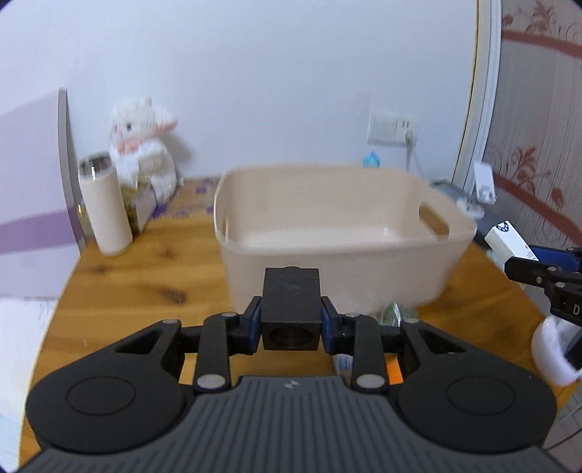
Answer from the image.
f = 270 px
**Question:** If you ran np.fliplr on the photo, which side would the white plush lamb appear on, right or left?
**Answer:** right

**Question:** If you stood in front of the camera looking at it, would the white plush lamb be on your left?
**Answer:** no

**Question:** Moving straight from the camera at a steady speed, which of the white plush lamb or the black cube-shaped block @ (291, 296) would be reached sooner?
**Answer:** the black cube-shaped block

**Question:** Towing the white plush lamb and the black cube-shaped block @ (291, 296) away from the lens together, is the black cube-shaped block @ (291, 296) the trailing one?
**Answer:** yes

